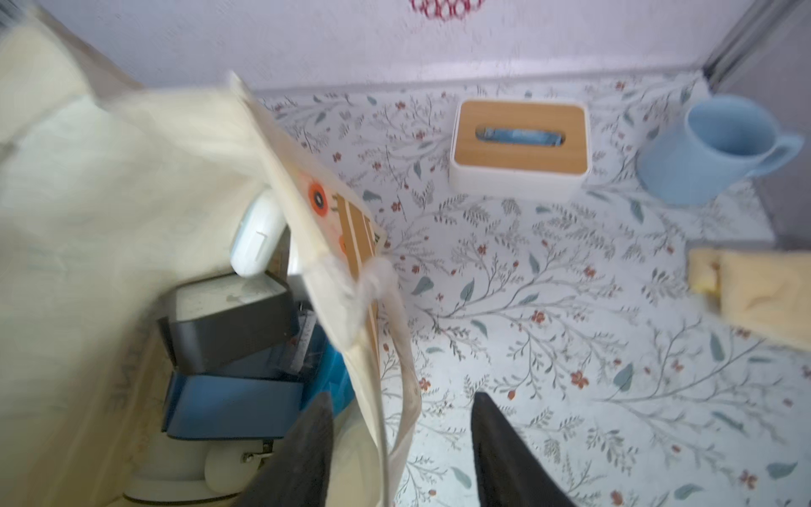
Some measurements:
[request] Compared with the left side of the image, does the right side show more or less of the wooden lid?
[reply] more
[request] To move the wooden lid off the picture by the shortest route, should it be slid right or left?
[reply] right
